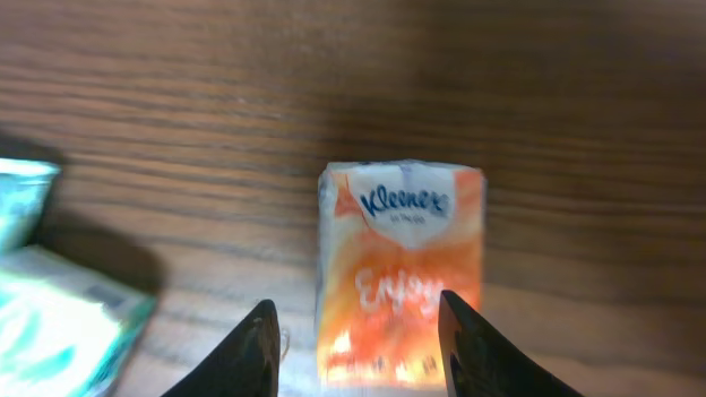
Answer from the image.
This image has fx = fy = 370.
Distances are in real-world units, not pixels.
* **line length the spot at 410,126 to the spot at 299,177:** 47 mm
* **line length the spot at 110,189 to the spot at 444,304:** 128 mm
* **line length the spot at 458,155 to the spot at 381,214:** 49 mm
